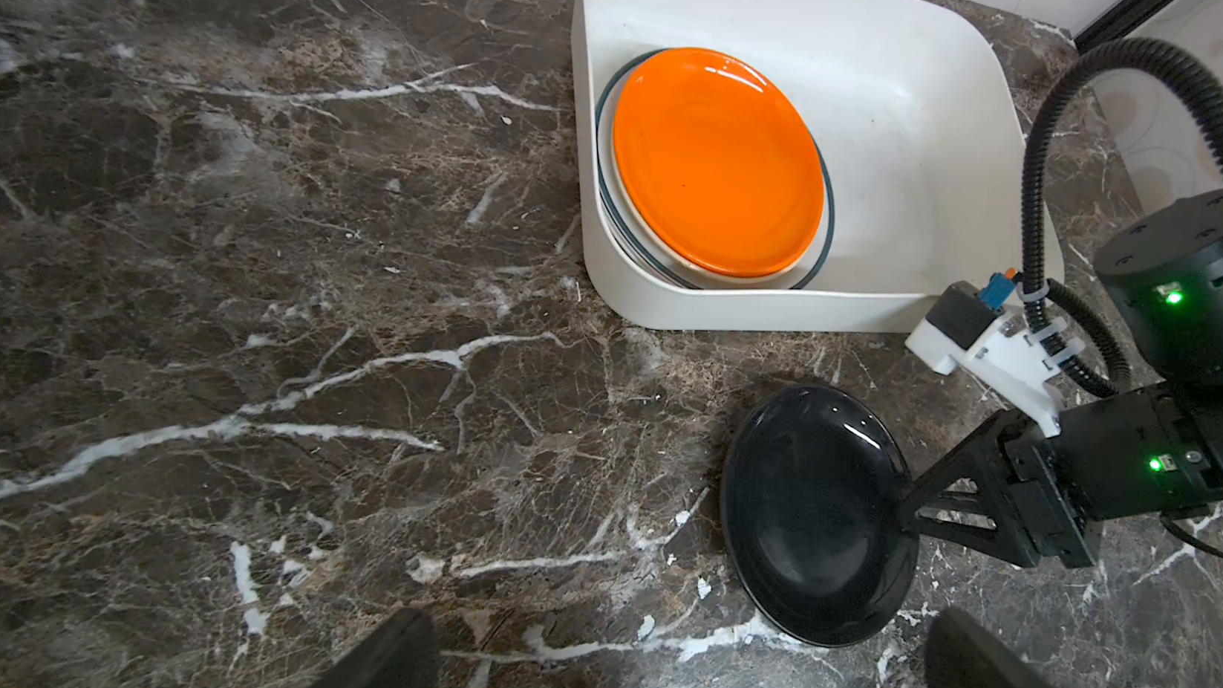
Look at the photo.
Relative to the camera, the black plate at pixel 822,547 sits at a depth of 12.8in.
In reality, the orange plate at pixel 718,160 is 6.0in wide.
